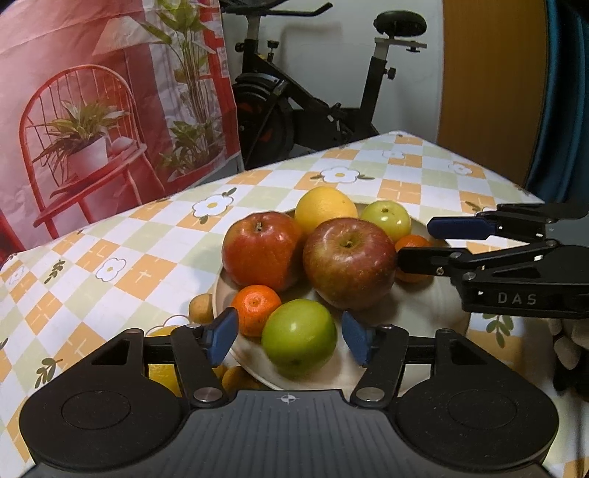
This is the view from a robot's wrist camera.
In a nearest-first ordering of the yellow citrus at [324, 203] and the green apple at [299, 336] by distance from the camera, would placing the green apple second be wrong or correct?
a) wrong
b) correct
a)

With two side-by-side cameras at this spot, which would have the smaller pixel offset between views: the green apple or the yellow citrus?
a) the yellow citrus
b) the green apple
a)

